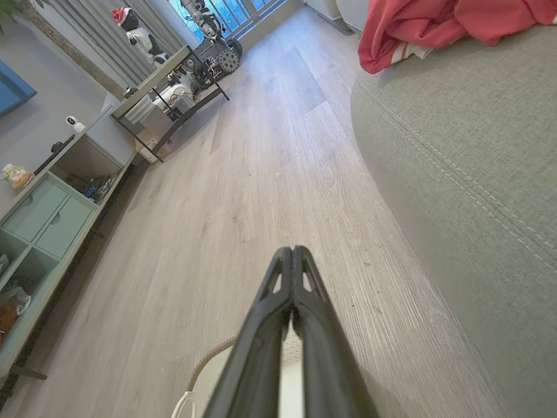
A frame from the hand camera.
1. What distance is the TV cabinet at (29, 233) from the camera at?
1.43 meters
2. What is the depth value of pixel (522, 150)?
0.19 meters
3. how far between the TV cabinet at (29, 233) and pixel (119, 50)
2.55 meters
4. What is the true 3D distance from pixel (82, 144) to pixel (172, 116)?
0.76 meters
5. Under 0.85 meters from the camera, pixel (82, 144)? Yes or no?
no
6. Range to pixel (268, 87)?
1.93 meters
